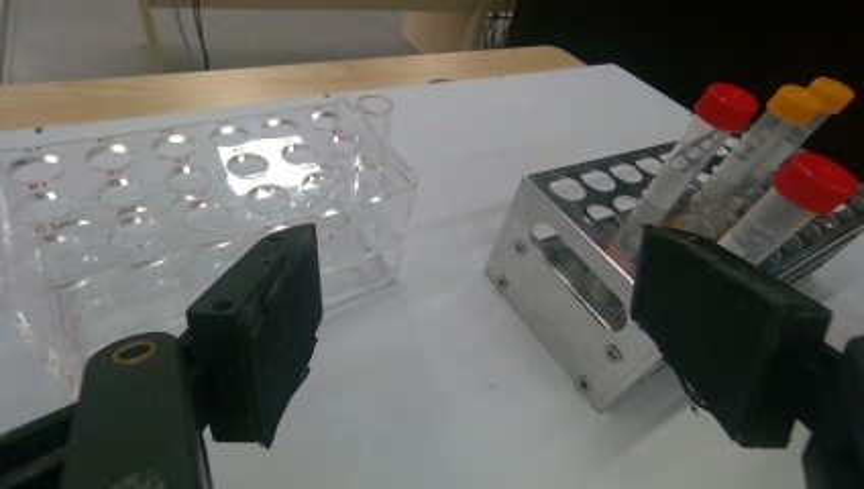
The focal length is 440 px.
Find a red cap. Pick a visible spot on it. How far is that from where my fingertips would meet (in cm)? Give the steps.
Where the fingertips would meet: pixel (469, 273), depth ≈ 11.4 cm
Red cap: pixel (728, 106), depth ≈ 18.0 cm
Forward = object depth - fingertip depth = 18.0 - 11.4 = 6.6 cm
Right of the fingertips ≈ 11.2 cm
Down from the fingertips ≈ -6.4 cm
Distance = √(forward² + right² + down²) = √(6.6² + 11.2² + (-6.4)²) = 14.5 cm
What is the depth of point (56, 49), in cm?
161.7
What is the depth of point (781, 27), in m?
0.851
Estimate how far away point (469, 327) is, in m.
0.243
